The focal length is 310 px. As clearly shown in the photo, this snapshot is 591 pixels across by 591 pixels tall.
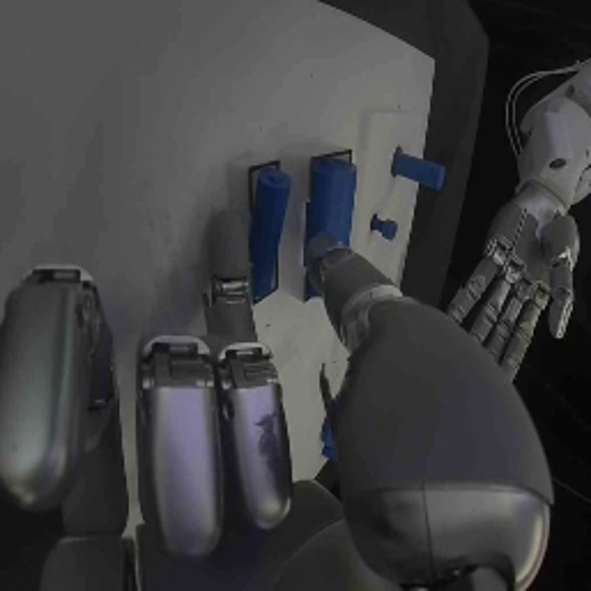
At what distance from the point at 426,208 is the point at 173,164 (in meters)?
0.40

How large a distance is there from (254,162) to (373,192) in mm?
140

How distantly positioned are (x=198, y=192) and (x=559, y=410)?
1.08 metres

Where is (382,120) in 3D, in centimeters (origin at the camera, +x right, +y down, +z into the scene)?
(7.4, -11.9, 24.1)

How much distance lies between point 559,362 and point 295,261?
1.00 meters

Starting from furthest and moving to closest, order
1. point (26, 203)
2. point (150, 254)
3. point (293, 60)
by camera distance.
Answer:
point (293, 60) → point (150, 254) → point (26, 203)

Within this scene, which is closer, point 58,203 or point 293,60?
point 58,203

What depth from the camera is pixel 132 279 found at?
11.8cm

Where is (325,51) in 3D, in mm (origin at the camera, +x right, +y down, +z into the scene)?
(19, -121, 169)

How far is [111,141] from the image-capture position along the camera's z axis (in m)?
0.10

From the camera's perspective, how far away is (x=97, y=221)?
100mm

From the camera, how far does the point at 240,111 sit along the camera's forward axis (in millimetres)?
137

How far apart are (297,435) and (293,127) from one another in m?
0.23

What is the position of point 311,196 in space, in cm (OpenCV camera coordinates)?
(0.9, -4.5, 17.1)

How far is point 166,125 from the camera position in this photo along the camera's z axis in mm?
111

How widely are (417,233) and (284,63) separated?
12.95 inches

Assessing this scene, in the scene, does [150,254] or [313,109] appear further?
[313,109]

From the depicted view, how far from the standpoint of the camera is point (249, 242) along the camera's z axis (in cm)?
15.9

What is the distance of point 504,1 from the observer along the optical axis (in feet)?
2.70

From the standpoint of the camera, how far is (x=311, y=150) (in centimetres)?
18.4

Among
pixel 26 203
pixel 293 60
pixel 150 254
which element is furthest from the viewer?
pixel 293 60

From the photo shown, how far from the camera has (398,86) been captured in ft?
0.83

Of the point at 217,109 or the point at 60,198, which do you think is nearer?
the point at 60,198
